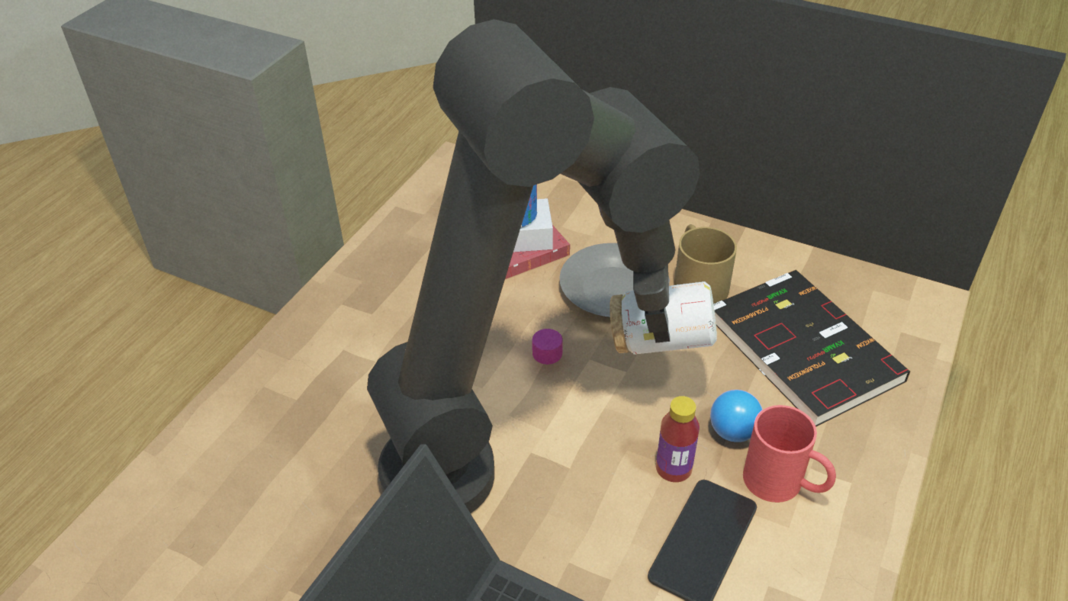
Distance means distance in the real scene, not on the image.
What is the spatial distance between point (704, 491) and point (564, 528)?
180 mm

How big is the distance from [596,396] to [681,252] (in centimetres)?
25.2

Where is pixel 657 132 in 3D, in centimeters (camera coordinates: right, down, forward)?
(12.5, -17.0, 96.7)

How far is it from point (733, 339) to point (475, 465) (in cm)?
43.0

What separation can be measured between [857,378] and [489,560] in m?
0.556

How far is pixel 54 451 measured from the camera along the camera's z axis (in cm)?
241.5

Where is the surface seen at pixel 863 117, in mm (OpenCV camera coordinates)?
(516, -287, 1499)

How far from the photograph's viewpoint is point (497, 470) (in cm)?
121.2

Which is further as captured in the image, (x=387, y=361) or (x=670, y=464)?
(x=670, y=464)

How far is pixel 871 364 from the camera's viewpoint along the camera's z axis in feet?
4.275

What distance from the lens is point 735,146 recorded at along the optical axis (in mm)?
1640

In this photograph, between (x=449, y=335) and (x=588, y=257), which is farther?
(x=588, y=257)

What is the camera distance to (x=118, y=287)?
9.351ft

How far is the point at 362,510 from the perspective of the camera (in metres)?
1.171

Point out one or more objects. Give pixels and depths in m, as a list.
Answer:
- bottle (677,441): 1.139 m
- phone (702,542): 1.124 m

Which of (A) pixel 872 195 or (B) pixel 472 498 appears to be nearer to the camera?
(B) pixel 472 498

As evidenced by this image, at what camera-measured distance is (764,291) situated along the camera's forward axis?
1.410 metres

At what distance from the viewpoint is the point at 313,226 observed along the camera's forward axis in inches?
100.95
